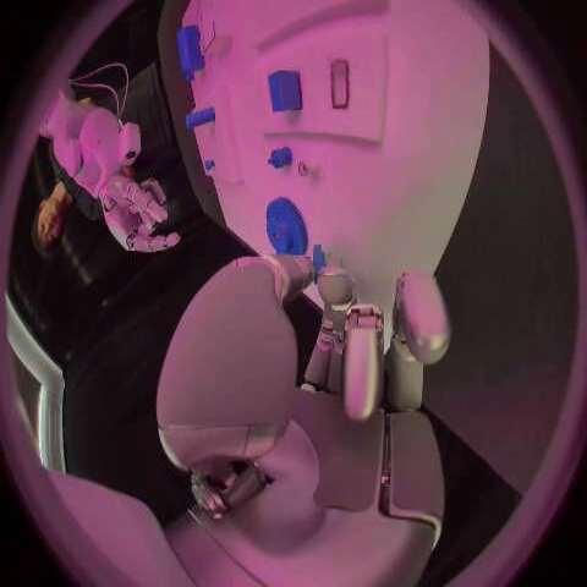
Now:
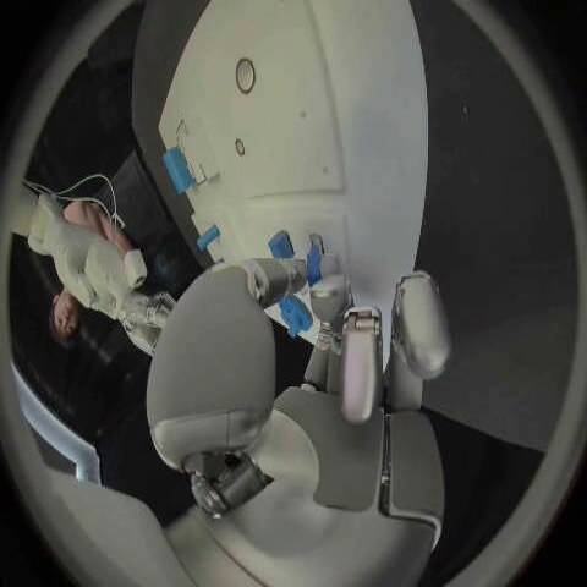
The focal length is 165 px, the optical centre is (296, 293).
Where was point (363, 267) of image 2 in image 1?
[405, 129]
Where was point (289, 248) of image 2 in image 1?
[296, 101]
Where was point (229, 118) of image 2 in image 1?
out of view
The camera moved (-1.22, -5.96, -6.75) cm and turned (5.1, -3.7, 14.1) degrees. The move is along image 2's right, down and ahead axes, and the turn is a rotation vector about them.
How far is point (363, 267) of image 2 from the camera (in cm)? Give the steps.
In image 1: (405, 129)
Lens distortion: too large to triangulate
Estimated depth ≈ 13.1 cm
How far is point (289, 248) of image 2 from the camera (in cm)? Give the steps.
In image 1: (296, 101)
Lens distortion: too large to triangulate
Estimated depth ≈ 16.1 cm
